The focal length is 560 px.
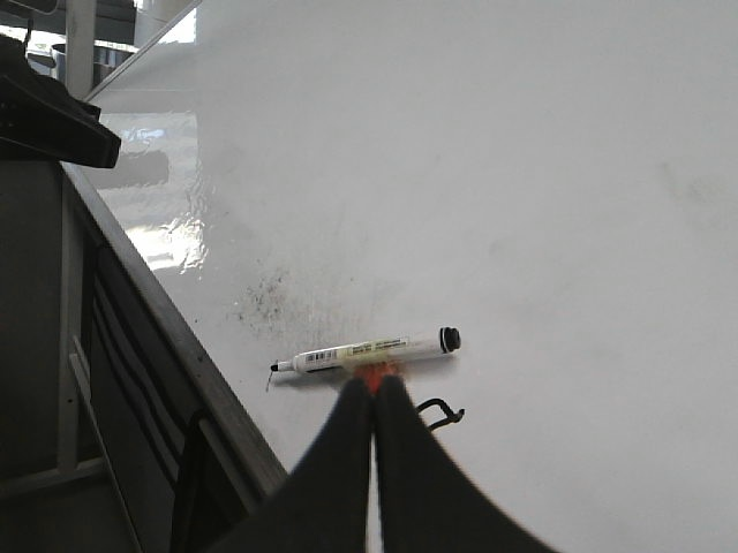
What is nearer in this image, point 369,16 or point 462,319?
point 462,319

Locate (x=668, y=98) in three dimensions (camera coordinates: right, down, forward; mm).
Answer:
(195, -110, 376)

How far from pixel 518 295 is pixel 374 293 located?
0.11m

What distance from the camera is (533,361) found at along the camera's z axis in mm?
325

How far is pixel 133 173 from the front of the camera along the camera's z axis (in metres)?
0.69

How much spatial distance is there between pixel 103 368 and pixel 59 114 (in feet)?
1.92

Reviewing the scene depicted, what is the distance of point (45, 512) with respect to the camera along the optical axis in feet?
3.79

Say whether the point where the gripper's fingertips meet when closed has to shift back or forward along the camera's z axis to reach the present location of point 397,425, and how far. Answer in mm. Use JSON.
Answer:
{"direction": "back", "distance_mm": 23}

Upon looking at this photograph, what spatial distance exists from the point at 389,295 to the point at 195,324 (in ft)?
0.60

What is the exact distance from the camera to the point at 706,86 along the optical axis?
0.37 meters

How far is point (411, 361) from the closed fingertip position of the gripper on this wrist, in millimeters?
251

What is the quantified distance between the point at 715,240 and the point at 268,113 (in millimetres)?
456

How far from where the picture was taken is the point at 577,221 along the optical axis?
0.36m

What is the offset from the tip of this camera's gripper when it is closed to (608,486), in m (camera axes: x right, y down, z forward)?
(0.112, 0.075, 0.155)

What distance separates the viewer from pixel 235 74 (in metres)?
0.70

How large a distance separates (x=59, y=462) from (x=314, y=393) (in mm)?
1051

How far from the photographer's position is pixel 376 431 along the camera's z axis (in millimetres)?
97

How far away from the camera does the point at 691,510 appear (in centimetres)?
25.2

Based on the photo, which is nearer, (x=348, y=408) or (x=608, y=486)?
(x=348, y=408)

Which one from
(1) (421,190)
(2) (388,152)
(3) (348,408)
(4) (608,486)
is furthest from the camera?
(2) (388,152)

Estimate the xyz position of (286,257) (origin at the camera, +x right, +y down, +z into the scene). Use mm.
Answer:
(-74, -6, 478)

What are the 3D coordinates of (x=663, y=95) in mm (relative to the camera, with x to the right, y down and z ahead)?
(194, -113, 380)

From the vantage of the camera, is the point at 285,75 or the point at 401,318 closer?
the point at 401,318

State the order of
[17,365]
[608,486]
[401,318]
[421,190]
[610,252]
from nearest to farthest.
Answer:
1. [608,486]
2. [610,252]
3. [401,318]
4. [421,190]
5. [17,365]

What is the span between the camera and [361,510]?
0.254 feet

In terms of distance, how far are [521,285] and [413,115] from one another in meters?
0.21

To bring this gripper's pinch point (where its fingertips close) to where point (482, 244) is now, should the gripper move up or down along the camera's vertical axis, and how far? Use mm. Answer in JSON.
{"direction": "up", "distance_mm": 45}
